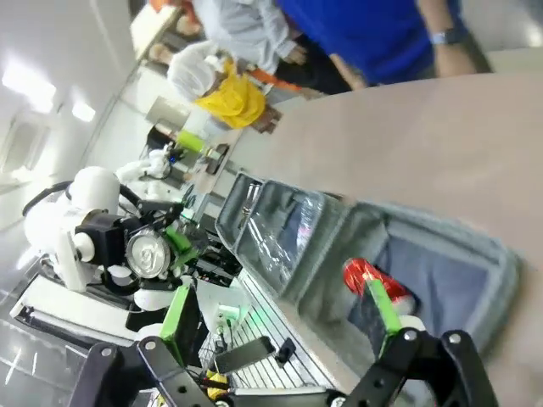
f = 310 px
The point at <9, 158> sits 2.22 m from the camera.
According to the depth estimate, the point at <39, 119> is 2.55 m from the camera.
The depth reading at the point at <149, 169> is 2.58 m.
